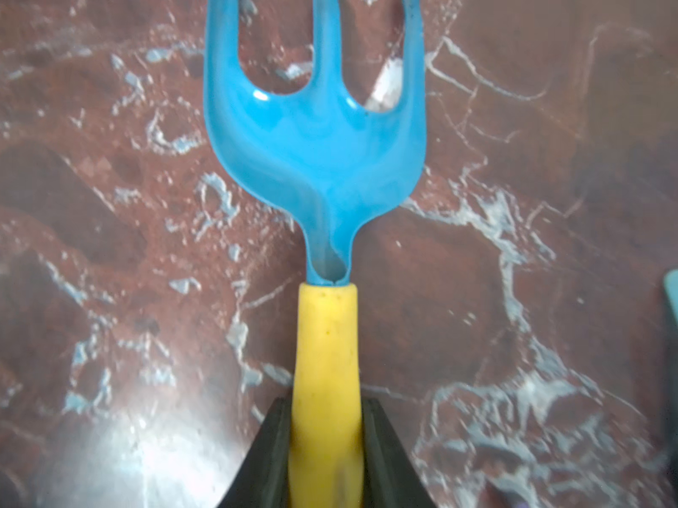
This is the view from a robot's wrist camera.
**Is the camera more than 200mm away from the spot at pixel [51, 337]?**
No

**Let me know whether the spot at pixel [68, 458] is farther from the camera than 70mm.**
Yes

**What's the camera's distance to the spot at pixel [29, 136]? Reply in plain English.**
About 87mm from the camera.

**I'd like the distance from the camera to the spot at pixel [169, 43]. Reply in plain English.**
Maybe 93mm.

**Measure the spot at pixel [68, 458] to the spot at pixel [51, 337], straight line. Reply in plain English.**
Roughly 38mm.

**Find the depth of the spot at pixel [177, 488]. Reply in plain English.**
Around 96mm.

**Estimate depth: the spot at pixel [503, 191]. Reply in plain English.**
Estimated at 113mm.

